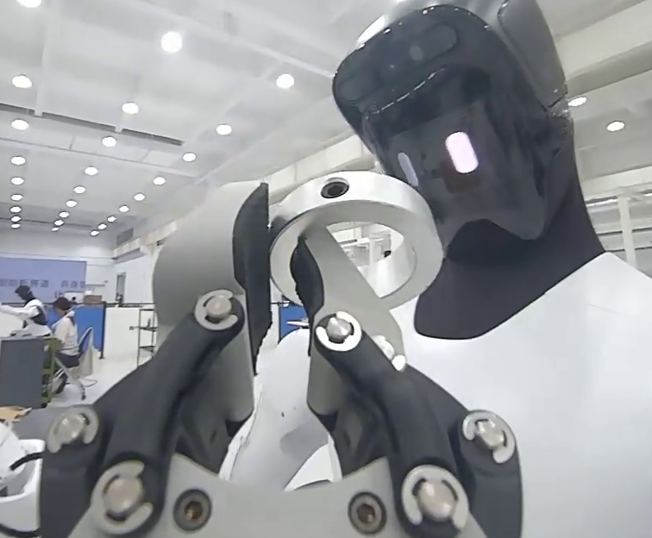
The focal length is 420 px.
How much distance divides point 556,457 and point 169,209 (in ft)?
28.072

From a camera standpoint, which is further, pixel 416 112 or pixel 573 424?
pixel 416 112

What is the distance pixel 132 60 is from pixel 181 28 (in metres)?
1.012

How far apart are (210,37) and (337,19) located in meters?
1.586

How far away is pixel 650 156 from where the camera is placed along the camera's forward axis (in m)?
6.667

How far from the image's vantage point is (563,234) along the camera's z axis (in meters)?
0.341

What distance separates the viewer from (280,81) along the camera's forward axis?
18.535 ft

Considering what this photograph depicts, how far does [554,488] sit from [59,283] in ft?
25.433

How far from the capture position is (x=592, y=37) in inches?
193.01

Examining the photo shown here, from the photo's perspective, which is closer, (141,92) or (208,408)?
(208,408)

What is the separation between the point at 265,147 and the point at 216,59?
2318 mm

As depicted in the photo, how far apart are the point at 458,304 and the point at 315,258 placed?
0.256 metres

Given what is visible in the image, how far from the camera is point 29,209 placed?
23.098 ft

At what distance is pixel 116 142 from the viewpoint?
6.889 meters

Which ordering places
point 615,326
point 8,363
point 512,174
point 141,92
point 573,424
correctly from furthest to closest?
point 141,92, point 8,363, point 512,174, point 615,326, point 573,424

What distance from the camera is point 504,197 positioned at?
1.080ft

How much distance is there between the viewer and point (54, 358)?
3.828m

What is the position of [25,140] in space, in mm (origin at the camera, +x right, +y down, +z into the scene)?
(-5168, -2171, 6301)

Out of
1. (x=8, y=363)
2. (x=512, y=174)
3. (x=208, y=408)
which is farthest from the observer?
(x=8, y=363)

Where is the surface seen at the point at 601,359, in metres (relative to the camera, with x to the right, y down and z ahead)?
(0.163, 0.054, 0.263)

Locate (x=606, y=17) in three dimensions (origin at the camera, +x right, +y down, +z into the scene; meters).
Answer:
(3.332, -2.946, 4.732)

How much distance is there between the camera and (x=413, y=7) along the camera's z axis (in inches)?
11.34

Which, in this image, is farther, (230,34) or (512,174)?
(230,34)
